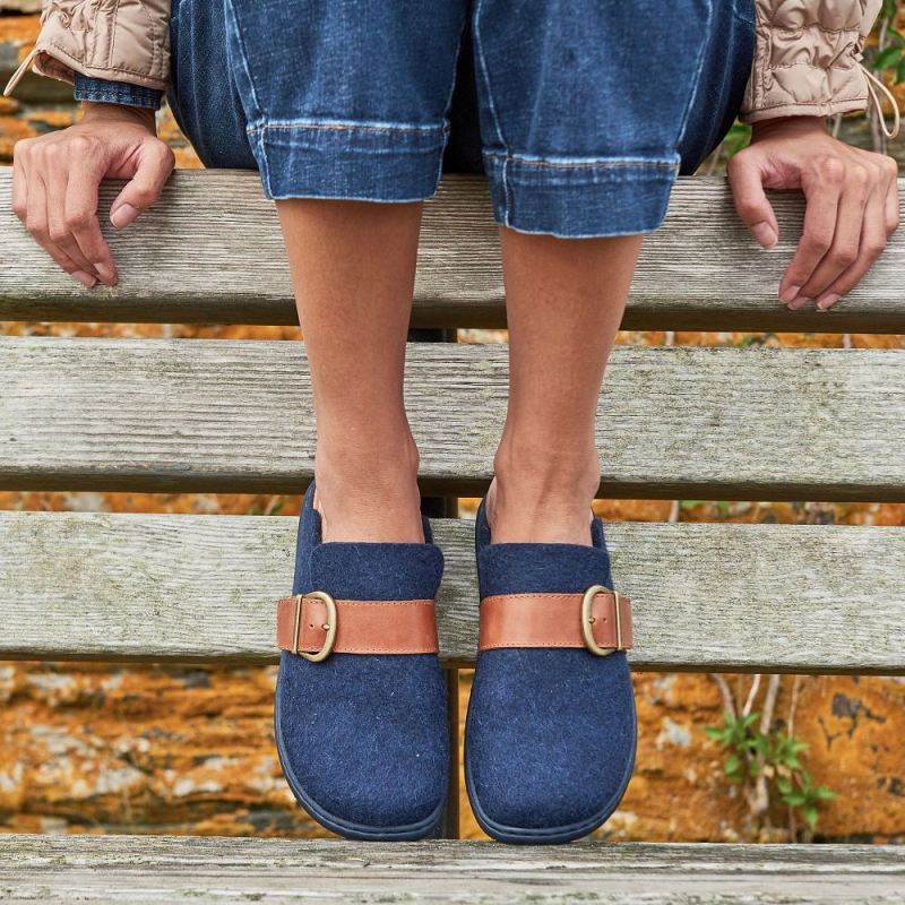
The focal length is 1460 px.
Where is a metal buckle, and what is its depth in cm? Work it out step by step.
Position in the image: (326, 627)
Endpoints: (313, 662), (318, 591)
Size in the image = sqrt((318 - 313)**2 + (662 - 591)**2) = 71 px
Real size ~ 4.2 cm
Distance = focal length * real size / size in the image = 1460 * 4.2 / 71 = 86.4 cm
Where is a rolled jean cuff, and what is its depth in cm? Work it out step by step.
Position in the image: (347, 161)
Endpoints: (255, 156), (440, 163)
Size in the image = sqrt((440 - 255)**2 + (163 - 156)**2) = 185 px
Real size ~ 10.1 cm
Distance = focal length * real size / size in the image = 1460 * 10.1 / 185 = 79.7 cm
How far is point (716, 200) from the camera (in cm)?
102.9
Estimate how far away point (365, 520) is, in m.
0.88
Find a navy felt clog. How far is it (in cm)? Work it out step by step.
Position in the image: (362, 684)
Endpoints: (311, 484), (376, 837)
Size in the image = sqrt((376 - 311)**2 + (837 - 484)**2) = 359 px
Real size ~ 20.9 cm
Distance = focal length * real size / size in the image = 1460 * 20.9 / 359 = 85.0 cm
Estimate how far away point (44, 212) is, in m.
1.00
